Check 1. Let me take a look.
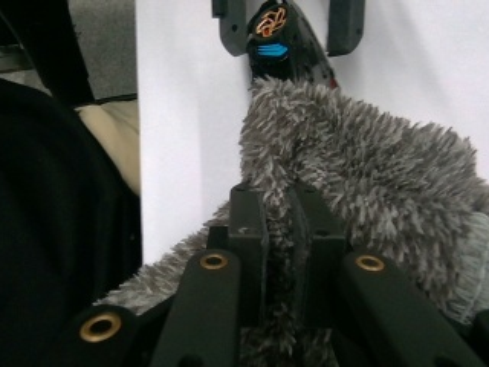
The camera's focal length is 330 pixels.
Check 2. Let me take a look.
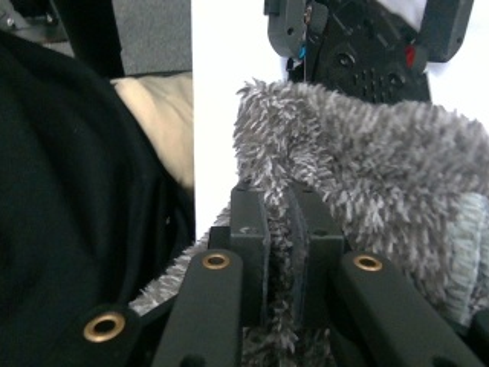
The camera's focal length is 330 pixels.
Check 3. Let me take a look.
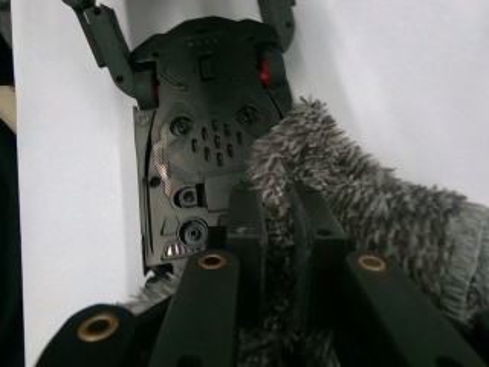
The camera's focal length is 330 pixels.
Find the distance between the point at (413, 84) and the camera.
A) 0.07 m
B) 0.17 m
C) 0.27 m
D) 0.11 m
B) 0.17 m

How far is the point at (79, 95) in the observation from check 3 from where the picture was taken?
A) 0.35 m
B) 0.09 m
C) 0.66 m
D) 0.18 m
D) 0.18 m

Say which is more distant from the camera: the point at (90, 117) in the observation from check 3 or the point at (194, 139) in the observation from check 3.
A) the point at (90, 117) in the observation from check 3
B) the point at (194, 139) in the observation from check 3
A) the point at (90, 117) in the observation from check 3

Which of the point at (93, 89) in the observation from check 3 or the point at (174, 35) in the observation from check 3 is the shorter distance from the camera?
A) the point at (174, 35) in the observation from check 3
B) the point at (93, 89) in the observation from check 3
A) the point at (174, 35) in the observation from check 3

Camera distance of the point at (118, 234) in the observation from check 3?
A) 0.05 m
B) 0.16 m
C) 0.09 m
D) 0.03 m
B) 0.16 m

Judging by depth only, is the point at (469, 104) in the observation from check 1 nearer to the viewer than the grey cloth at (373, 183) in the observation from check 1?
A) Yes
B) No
B) No

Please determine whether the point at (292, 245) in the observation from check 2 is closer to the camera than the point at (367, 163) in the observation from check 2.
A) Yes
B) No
A) Yes

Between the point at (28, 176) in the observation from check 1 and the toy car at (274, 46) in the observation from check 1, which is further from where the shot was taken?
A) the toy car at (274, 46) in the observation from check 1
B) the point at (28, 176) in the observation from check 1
B) the point at (28, 176) in the observation from check 1

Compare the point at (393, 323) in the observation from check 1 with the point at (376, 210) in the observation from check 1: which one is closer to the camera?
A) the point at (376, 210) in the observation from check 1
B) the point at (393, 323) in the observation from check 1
B) the point at (393, 323) in the observation from check 1

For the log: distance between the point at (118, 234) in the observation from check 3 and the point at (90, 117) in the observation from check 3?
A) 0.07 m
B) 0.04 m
A) 0.07 m

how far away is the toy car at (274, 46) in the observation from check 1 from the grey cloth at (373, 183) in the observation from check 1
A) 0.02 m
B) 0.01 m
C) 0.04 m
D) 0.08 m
D) 0.08 m

